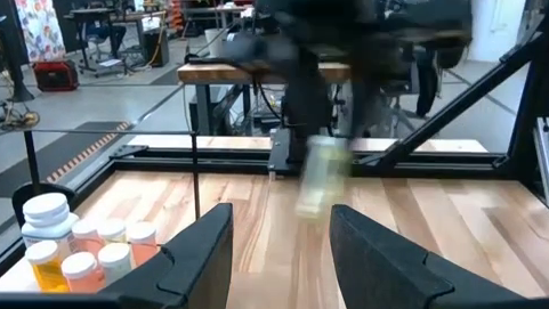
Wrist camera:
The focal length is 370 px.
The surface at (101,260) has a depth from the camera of 31.3 centimeters.
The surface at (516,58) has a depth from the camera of 56.5 centimeters.
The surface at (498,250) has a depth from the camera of 48.4 centimeters.
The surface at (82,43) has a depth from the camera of 482.6 centimeters.
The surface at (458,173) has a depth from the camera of 65.2 centimeters.
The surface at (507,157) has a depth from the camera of 63.9 centimeters.
